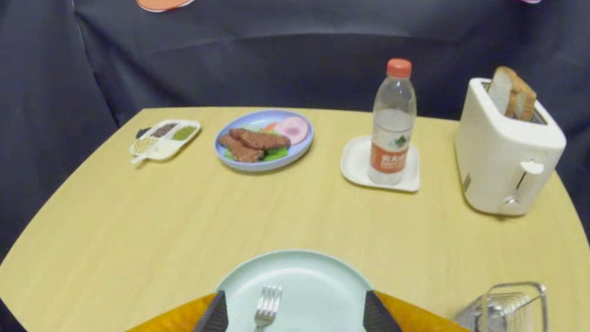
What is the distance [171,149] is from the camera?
58.1 centimetres

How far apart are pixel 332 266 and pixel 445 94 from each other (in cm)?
62.9

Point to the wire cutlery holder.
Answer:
(511, 309)

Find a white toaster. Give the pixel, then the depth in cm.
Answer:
[507, 153], 29.5 cm

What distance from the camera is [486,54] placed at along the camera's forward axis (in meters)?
0.557

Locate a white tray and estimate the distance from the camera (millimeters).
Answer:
(355, 166), 498 millimeters

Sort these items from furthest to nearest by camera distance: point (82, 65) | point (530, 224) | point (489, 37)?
1. point (82, 65)
2. point (489, 37)
3. point (530, 224)

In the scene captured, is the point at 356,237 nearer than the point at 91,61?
Yes

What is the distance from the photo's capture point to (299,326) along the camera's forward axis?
0.265m

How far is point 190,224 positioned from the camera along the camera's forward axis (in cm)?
41.8

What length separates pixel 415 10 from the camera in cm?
55.2

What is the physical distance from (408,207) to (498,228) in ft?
0.518

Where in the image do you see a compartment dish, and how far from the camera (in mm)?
(165, 140), 616 mm

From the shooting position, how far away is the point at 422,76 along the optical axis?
0.664 metres

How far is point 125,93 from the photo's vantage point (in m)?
0.899

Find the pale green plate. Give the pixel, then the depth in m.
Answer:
(318,302), 0.289 m

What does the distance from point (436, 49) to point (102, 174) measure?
2.971ft

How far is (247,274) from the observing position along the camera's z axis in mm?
317

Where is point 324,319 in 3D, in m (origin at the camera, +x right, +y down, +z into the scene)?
(0.032, 0.195, 0.269)

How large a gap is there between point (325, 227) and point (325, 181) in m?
0.110

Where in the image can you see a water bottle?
(393, 122)

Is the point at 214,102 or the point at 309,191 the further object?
the point at 214,102

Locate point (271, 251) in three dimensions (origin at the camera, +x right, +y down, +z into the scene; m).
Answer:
(-0.029, 0.120, 0.331)
